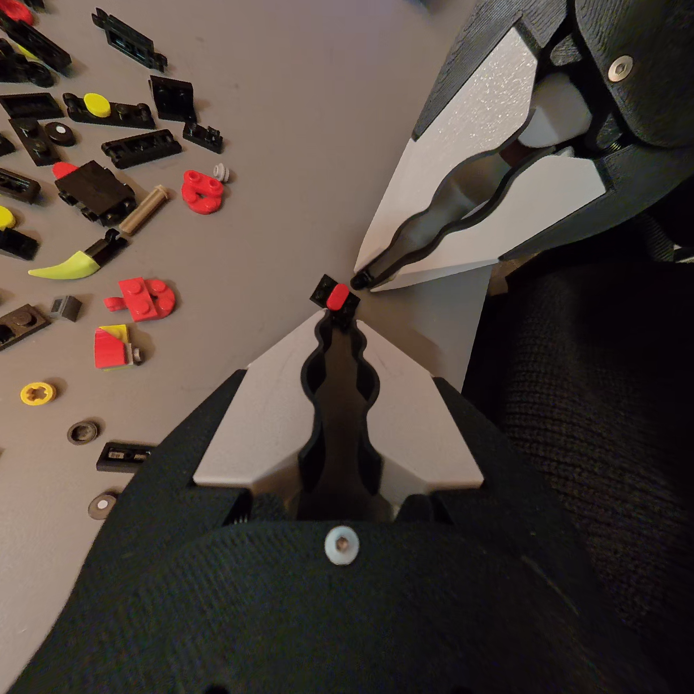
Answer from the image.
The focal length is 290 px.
How much extra distance from the camera does the surface at (560,289) have compared with the surface at (420,195) (inches)?
3.0 inches
How far is the surface at (613,434) from me, looking through this camera (inches)?
5.4 inches
Which is closer: the surface at (459,496), the surface at (403,22)?
the surface at (459,496)
Estimate the distance from the camera to the surface at (504,251). [inches]
5.0 inches
